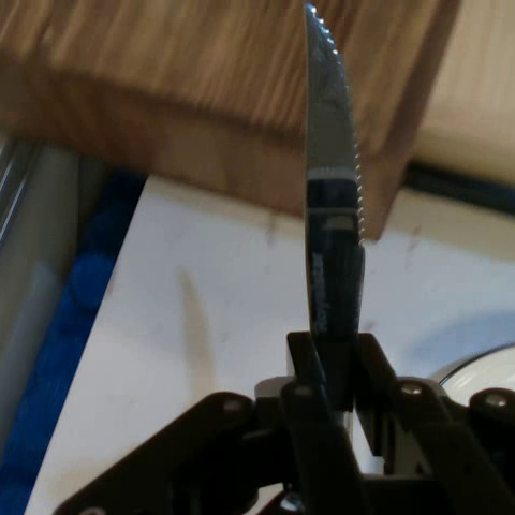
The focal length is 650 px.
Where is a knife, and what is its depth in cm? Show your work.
Pixel: (334, 181)
Edge pixels: (305, 208), (360, 206)
Apparent size = sqrt((360 - 305)^2 + (208 - 206)^2) = 55 px
Real size ≈ 1.4 cm
Depth = focal length * real size / apparent size = 650 * 1.4 / 55 = 16.5 cm
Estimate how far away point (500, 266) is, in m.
0.430
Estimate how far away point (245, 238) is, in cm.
46.0
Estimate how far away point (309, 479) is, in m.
0.099
